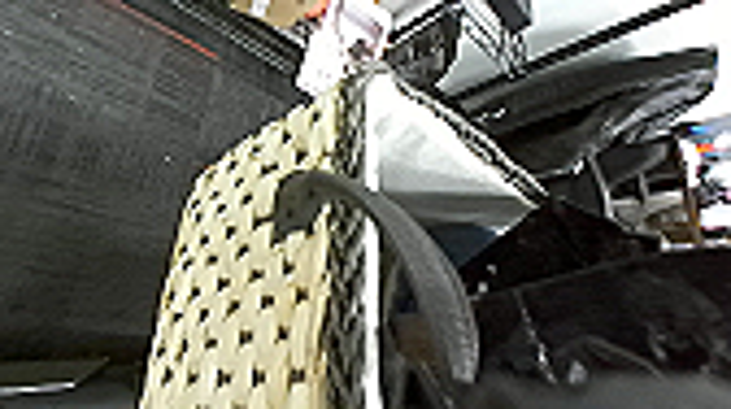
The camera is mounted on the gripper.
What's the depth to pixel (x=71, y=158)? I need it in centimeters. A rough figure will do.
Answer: 74
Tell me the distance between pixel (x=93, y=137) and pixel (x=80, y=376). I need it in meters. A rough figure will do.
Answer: 0.48
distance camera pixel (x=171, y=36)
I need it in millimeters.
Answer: 929
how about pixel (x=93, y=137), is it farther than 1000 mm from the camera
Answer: no
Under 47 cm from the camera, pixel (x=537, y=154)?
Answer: no
